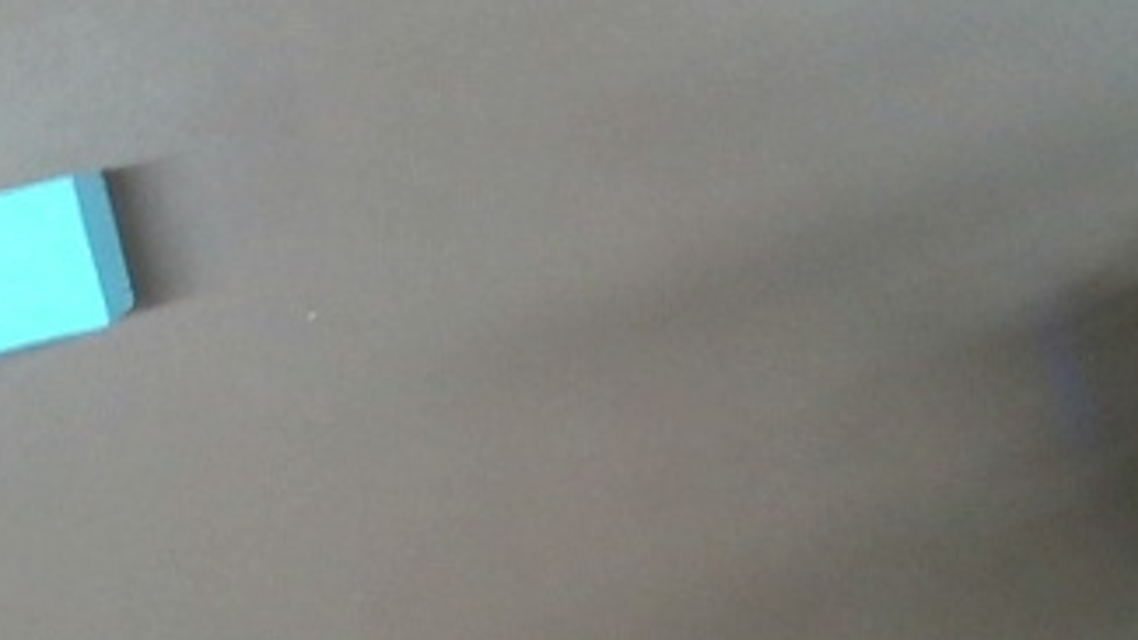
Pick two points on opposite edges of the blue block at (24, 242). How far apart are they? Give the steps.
Physical size: about 5.8 cm
Endpoints: (11, 190), (49, 340)
Apparent size = sqrt((49 - 11)^2 + (340 - 190)^2) = 155 px
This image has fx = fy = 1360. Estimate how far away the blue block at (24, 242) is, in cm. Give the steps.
Depth = focal length * physical size / apparent size = 1360 * 5.8 / 155 = 50.9 cm
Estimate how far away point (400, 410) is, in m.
0.59
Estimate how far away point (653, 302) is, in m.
0.59
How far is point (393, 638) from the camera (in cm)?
60.4
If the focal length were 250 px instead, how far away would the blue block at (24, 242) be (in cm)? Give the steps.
Depth = focal length * physical size / apparent size = 250 * 5.8 / 155 = 9.4 cm
